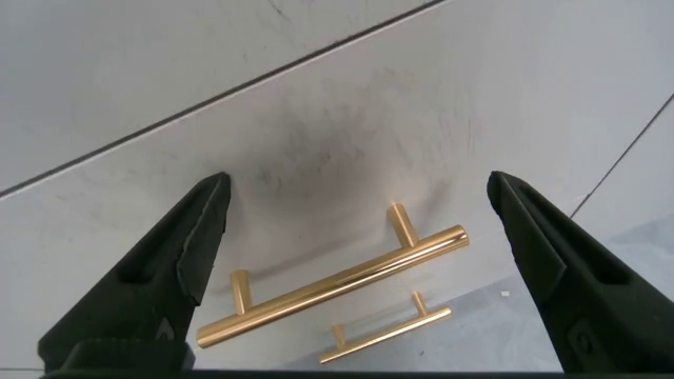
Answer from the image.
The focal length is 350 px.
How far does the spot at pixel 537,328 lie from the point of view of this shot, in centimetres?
roughly 53.9 centimetres

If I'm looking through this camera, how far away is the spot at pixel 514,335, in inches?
roughly 21.5 inches

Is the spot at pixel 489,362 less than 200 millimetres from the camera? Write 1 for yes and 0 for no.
0

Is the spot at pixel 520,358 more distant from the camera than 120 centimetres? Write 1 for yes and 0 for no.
0

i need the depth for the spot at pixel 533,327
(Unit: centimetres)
roughly 54.1 centimetres

